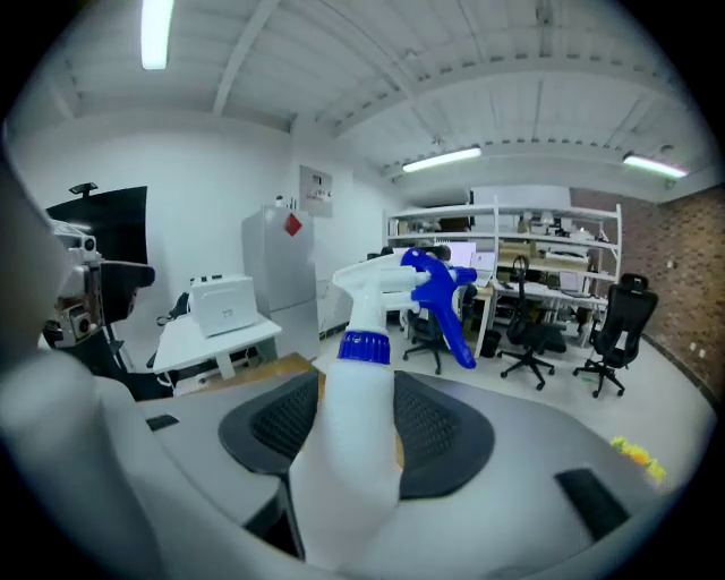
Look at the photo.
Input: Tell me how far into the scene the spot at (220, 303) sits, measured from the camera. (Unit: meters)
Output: The spot at (220, 303) sits about 0.67 meters away.
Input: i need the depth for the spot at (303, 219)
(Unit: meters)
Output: 1.42 meters from the camera.
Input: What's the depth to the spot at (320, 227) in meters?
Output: Estimated at 1.98 meters.
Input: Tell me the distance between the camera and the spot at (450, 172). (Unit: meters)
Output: Its depth is about 2.59 meters.
